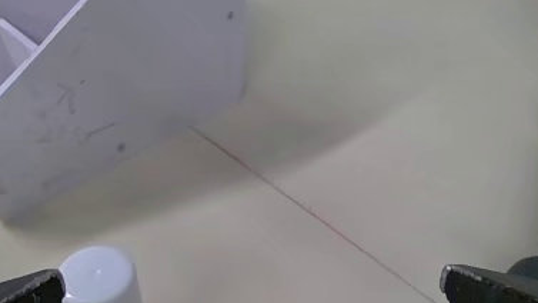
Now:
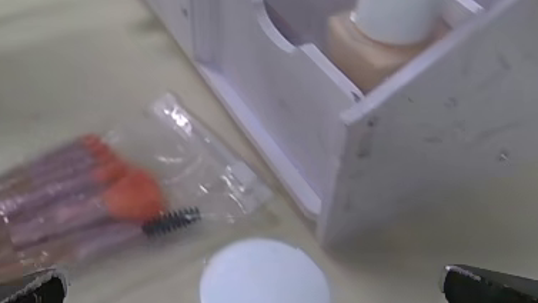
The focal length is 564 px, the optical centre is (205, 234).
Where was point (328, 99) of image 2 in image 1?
out of view
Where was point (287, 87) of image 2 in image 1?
out of view
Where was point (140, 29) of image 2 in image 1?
out of view
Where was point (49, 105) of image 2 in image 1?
out of view
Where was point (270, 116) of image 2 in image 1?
out of view
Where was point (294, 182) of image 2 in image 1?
out of view
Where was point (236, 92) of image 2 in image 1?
out of view
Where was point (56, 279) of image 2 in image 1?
on the gripper
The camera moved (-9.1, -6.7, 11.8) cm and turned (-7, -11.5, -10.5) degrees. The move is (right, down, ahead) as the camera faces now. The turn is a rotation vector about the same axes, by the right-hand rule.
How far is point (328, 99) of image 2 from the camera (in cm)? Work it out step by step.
Match in image 1: out of view, so can't triangulate
Depth by eye ≈ 18.3 cm
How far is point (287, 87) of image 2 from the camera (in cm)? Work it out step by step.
Match in image 1: out of view, so can't triangulate
Depth by eye ≈ 20.6 cm
